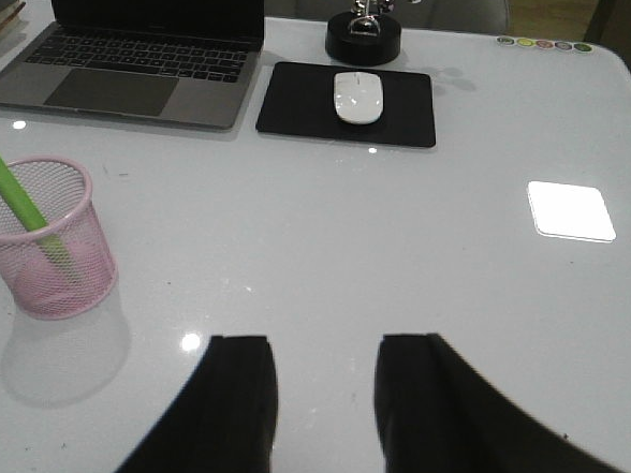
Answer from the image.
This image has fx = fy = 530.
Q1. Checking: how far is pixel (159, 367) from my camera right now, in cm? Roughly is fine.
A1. 40

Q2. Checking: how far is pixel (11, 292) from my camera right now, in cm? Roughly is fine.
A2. 41

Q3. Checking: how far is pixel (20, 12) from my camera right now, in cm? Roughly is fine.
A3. 79

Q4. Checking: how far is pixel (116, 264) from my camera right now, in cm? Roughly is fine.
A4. 46

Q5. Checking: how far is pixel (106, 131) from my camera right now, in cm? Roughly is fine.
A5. 60

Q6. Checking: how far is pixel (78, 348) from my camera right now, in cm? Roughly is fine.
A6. 41

